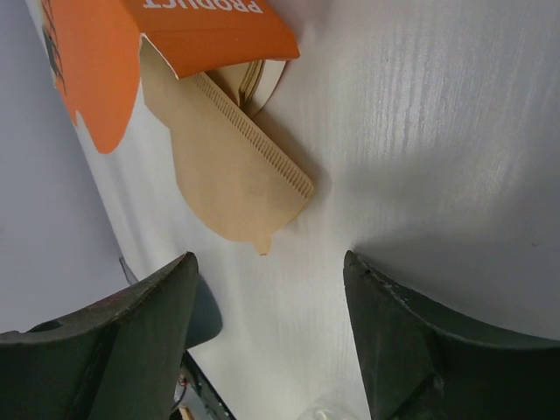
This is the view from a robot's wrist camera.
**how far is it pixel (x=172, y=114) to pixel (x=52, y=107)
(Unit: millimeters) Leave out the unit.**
607

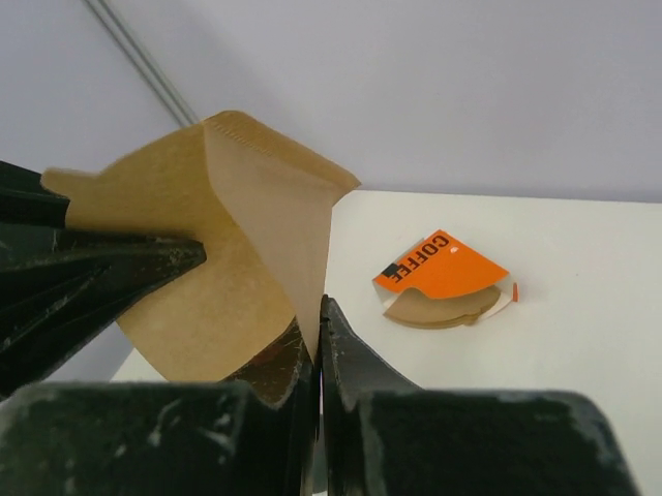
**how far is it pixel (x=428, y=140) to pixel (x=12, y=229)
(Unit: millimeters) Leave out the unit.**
608

